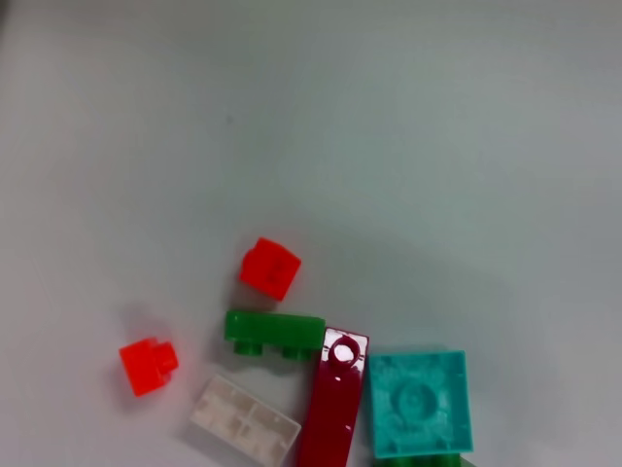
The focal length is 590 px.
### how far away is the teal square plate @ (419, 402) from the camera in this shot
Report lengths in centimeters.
Close to 19.2 centimeters.

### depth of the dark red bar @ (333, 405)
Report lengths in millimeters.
189 millimeters from the camera.

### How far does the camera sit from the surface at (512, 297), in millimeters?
Looks like 208 millimeters.

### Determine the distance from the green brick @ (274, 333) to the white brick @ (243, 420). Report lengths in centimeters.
2.8 centimeters or so.

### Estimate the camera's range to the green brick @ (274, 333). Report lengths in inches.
About 7.3 inches.

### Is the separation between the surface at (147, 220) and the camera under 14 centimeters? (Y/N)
N

